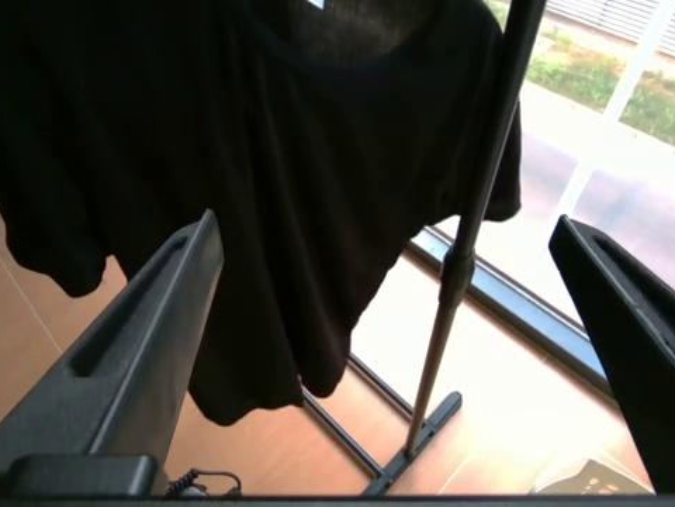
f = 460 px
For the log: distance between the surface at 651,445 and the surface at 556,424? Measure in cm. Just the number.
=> 118.4
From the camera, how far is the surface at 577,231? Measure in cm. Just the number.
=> 13.2
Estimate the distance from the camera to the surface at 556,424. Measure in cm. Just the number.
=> 110.9
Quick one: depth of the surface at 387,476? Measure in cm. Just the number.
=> 103.3
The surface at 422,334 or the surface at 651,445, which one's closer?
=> surface at 651,445
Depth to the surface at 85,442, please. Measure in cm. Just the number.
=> 7.8
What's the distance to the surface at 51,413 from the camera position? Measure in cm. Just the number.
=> 8.2
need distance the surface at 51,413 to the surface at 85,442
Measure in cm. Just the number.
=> 1.0
